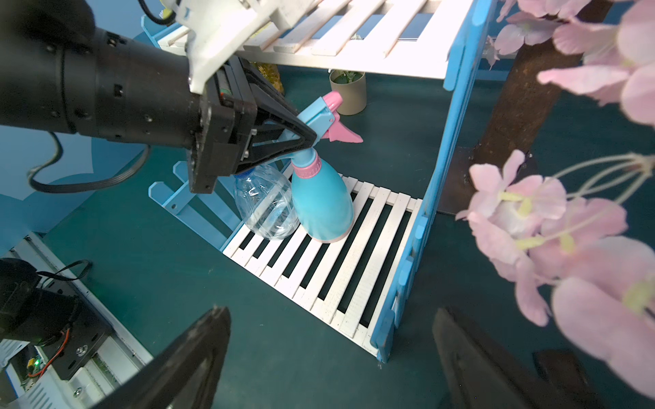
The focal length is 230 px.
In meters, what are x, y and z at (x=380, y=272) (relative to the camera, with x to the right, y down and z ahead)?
(0.079, 0.099, 0.332)

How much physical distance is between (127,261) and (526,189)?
587 millimetres

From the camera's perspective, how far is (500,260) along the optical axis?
0.291 feet

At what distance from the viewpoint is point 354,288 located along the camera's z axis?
1.072ft

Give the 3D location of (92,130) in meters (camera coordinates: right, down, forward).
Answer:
(-0.131, -0.036, 0.128)

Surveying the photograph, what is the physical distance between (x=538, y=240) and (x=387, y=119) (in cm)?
49.1

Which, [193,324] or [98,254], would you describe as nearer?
[193,324]

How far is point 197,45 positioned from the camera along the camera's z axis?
140 mm

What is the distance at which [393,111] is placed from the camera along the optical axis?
0.550m

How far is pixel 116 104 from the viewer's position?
4.94 inches

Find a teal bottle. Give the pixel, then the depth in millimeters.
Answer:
(323,201), 307 millimeters

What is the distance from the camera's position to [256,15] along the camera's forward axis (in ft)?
0.426

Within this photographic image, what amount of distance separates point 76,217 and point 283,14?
715 millimetres

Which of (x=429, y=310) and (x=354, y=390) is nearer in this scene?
(x=354, y=390)

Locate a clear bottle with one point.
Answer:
(265, 205)

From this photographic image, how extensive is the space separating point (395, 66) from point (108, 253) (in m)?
0.600

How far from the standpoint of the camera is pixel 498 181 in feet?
0.328

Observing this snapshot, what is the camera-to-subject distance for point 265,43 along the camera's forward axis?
171mm

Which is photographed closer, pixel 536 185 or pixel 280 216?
pixel 536 185
